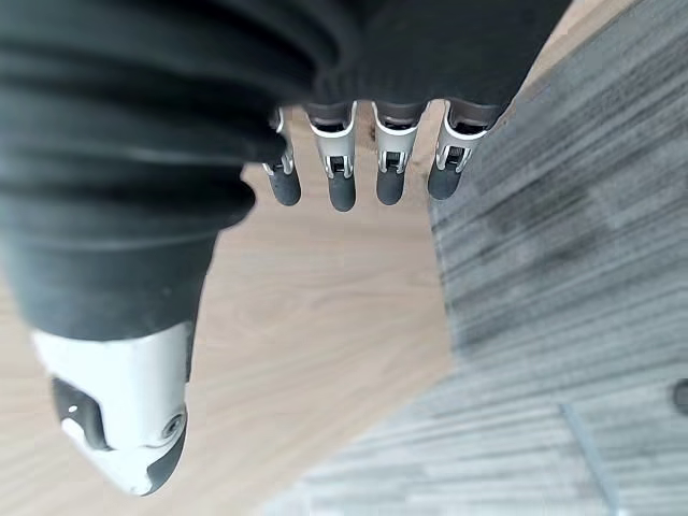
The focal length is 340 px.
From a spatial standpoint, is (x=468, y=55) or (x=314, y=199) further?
(x=314, y=199)

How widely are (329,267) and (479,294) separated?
0.347 metres

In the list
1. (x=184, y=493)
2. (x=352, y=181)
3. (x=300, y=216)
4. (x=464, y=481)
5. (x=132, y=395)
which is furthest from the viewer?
(x=464, y=481)

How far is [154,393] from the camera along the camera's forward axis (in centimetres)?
6.6

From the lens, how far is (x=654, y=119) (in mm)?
453

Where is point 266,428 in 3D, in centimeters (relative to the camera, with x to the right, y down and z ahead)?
(-6.4, 16.3, 35.8)

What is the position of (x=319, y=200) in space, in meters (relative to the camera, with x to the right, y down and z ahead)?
(-0.009, -0.101, 0.459)

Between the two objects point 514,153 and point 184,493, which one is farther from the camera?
point 514,153

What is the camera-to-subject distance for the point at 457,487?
739 mm

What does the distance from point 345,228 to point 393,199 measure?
0.999ft

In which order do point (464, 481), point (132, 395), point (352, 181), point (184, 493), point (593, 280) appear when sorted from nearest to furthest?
point (132, 395), point (352, 181), point (184, 493), point (593, 280), point (464, 481)

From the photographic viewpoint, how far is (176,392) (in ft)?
0.241

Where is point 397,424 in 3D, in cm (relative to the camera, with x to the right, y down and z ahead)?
(17.1, 36.2, 82.1)

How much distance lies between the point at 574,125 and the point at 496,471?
0.643 metres

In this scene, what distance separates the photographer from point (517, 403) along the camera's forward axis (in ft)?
2.056

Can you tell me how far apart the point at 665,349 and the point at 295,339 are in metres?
0.528

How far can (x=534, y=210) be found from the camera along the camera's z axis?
56.6 centimetres

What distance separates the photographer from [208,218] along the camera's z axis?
0.058 meters

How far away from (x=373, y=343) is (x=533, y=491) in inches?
18.28

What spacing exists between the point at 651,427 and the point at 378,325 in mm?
438

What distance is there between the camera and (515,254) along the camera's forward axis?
0.594 metres

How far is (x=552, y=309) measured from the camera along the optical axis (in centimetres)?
56.7

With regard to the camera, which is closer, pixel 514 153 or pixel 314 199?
pixel 314 199
